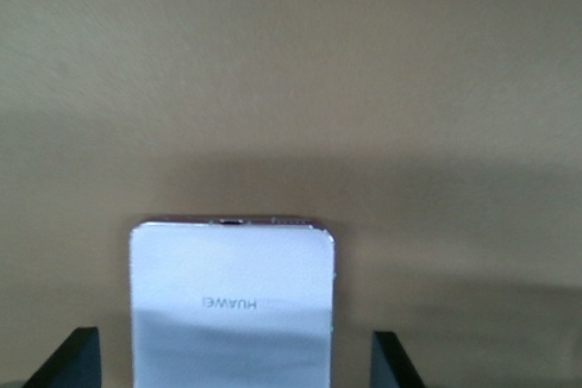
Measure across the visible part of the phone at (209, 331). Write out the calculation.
Actual span ~ 7.4 cm
Edges: (132, 331), (331, 331)
Span in the image = 331 - 132 = 199 px
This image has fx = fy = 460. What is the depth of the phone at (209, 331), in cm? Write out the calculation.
Depth = focal length * actual span / span in the image = 460 * 7.4 / 199 = 17.1 cm
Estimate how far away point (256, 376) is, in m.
0.171
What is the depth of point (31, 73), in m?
0.176
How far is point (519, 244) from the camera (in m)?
0.182
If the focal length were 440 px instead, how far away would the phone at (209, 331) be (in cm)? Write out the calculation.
Depth = focal length * actual span / span in the image = 440 * 7.4 / 199 = 16.4 cm
